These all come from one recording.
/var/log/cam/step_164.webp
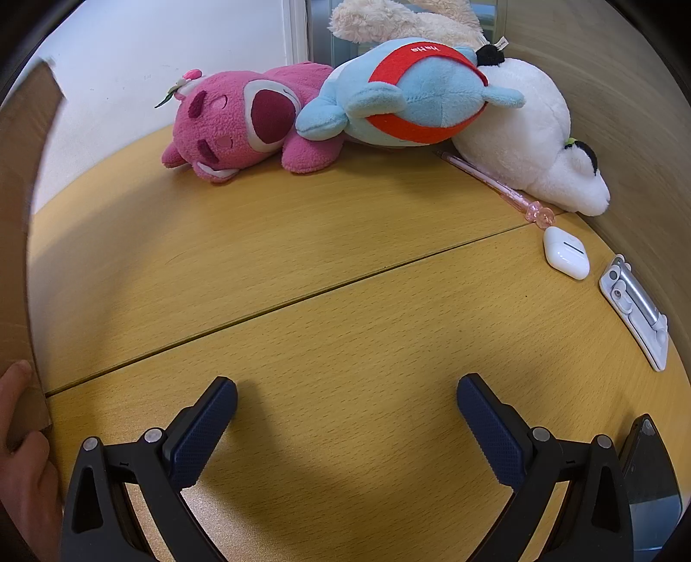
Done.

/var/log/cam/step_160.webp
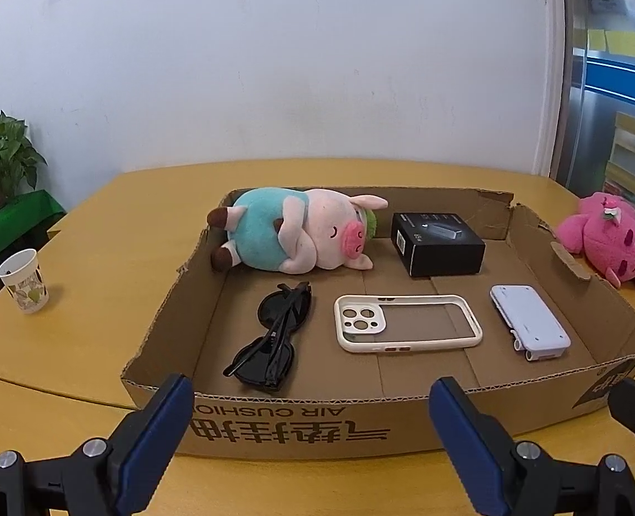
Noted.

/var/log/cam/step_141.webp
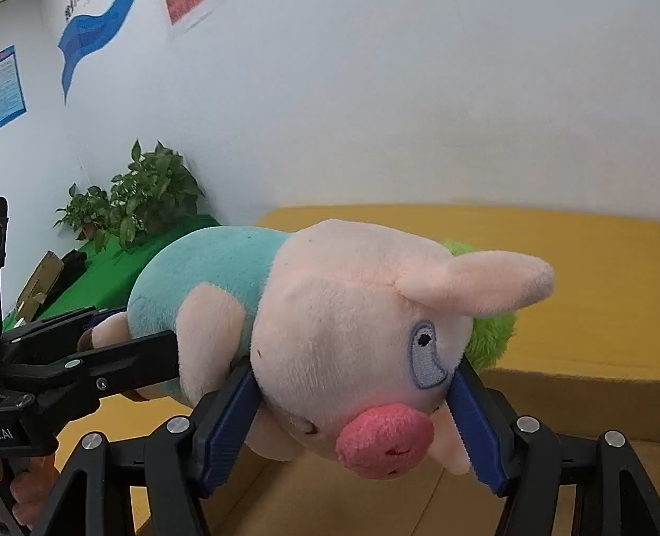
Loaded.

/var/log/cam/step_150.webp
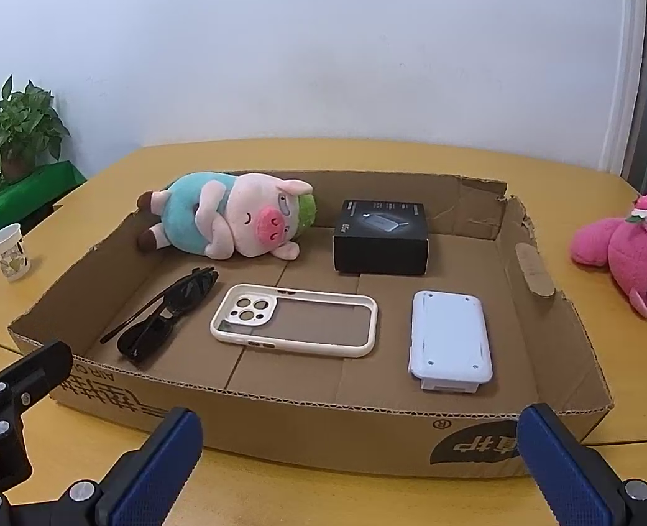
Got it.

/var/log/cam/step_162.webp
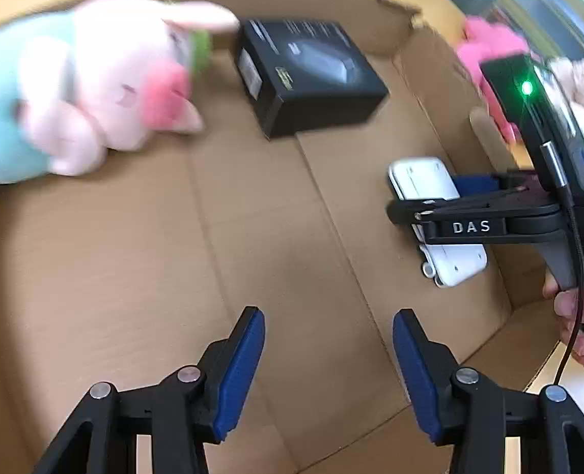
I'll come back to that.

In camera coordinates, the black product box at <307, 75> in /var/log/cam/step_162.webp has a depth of 203 millimeters.
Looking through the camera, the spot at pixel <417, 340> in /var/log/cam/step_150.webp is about 296 millimeters away.
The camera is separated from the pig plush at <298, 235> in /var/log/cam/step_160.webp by 374 millimeters.
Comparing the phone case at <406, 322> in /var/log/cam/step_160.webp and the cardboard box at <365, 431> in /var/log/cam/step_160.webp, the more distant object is the phone case.
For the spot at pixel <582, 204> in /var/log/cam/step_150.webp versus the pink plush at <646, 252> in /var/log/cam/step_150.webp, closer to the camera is the pink plush at <646, 252> in /var/log/cam/step_150.webp.
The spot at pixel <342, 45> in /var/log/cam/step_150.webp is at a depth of 798 millimeters.
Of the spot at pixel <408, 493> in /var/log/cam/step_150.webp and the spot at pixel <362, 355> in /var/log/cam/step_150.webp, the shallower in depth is the spot at pixel <408, 493> in /var/log/cam/step_150.webp.
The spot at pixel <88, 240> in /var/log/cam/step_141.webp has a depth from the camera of 1656 millimeters.
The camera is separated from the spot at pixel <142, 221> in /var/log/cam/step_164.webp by 205 millimeters.
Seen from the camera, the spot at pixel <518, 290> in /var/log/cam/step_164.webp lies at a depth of 145 millimeters.
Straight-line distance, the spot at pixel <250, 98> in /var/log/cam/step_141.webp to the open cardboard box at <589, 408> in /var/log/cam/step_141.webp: 896 millimeters.
